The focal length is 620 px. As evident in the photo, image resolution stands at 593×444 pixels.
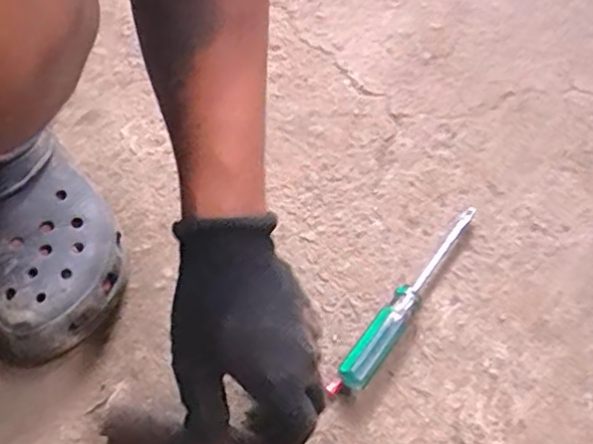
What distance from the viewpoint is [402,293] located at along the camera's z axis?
1.574 feet

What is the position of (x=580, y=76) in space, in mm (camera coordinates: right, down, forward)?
(280, -144, 611)

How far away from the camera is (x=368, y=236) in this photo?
1.719 feet

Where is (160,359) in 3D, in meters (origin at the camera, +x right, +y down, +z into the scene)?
(-0.103, 0.105, 0.472)

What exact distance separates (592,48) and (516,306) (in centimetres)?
30.1

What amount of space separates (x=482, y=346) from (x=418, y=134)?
20.3cm

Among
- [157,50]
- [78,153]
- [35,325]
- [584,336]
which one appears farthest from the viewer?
[78,153]

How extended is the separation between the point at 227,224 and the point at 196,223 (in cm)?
1.8

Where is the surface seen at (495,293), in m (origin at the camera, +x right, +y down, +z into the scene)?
(0.162, 0.058, 0.506)

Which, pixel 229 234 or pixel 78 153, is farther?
pixel 78 153

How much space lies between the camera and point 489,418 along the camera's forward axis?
18.07 inches

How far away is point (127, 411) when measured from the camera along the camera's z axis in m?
0.43

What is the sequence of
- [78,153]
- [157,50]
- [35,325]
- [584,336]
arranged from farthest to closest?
[78,153] → [584,336] → [35,325] → [157,50]

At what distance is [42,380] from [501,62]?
0.51 meters

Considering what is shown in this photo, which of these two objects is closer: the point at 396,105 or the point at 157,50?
the point at 157,50

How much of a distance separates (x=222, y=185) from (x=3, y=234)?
201 millimetres

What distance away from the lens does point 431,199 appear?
0.55 meters

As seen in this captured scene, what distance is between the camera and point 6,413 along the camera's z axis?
0.45m

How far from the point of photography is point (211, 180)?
0.35 meters

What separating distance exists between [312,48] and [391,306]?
27.8 centimetres

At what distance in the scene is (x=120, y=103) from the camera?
57.9 centimetres

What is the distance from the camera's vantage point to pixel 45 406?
1.486ft

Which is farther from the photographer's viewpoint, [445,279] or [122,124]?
[122,124]
